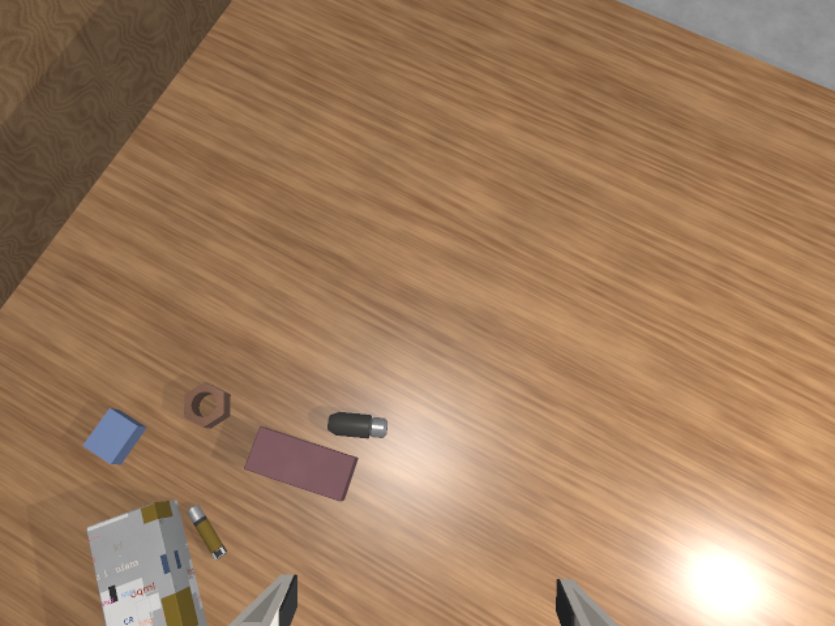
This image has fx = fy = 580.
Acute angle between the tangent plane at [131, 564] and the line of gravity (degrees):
90
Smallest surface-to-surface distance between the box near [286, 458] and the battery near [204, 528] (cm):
4.8
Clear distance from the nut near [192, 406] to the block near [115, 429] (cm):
3.7
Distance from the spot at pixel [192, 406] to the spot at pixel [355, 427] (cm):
13.5
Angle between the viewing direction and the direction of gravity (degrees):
15
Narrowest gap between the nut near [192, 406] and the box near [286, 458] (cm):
3.4
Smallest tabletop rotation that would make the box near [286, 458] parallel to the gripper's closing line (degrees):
17
